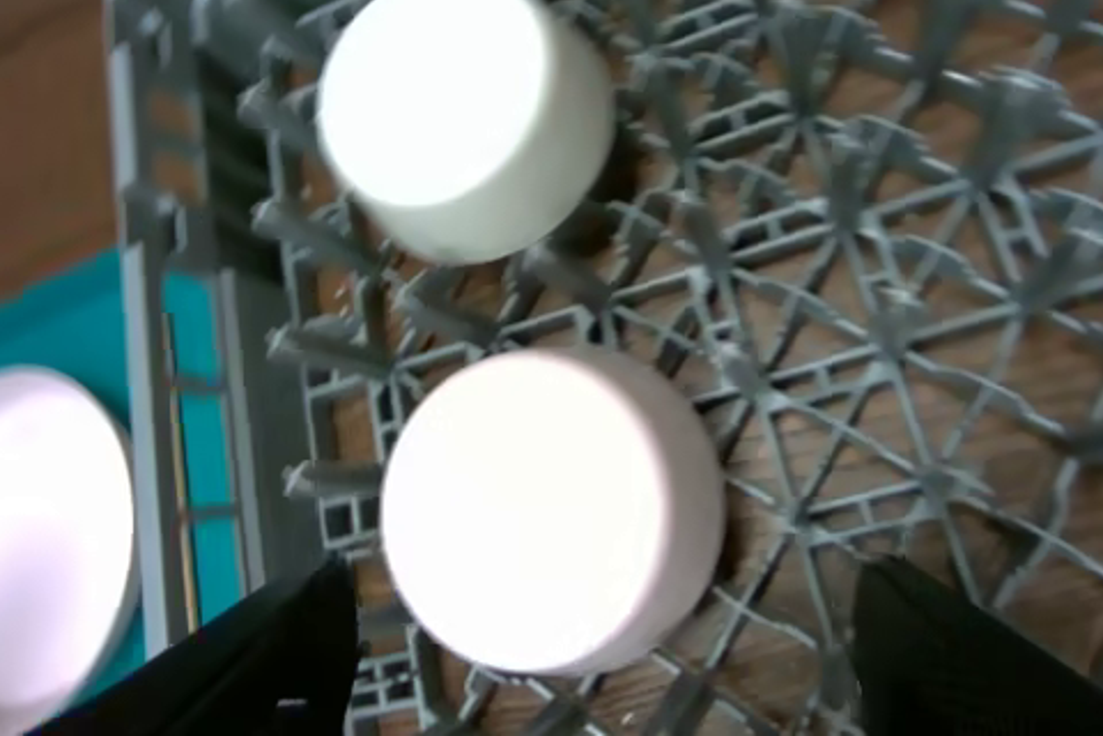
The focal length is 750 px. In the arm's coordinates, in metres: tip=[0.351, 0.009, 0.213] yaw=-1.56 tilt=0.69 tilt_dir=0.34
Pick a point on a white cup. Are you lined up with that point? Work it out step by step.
White cup: pixel (465, 113)
Spot straight below the gripper: (731, 525)
Gap right in the picture ≈ -0.086 m
Gap up in the picture ≈ 0.141 m
Picture right, in the arm's axes = (cos(yaw), sin(yaw)) = (cos(-1.56), sin(-1.56)) = (0.011, -1.000)
Picture up, in the arm's axes = (-sin(yaw), cos(yaw)) = (1.000, 0.011)
Move = gap right × picture right + gap up × picture up = -0.086 × (0.011, -1.000) + 0.141 × (1.000, 0.011) = (0.140, 0.088) m
New position = tip + move = (0.351, 0.009) + (0.140, 0.088) = (0.491, 0.097) m
Length of the move = √(0.140² + 0.088²) = 0.165 m
Lined up (within 0.02 m)? 0.165 ≥ 0.02, so no
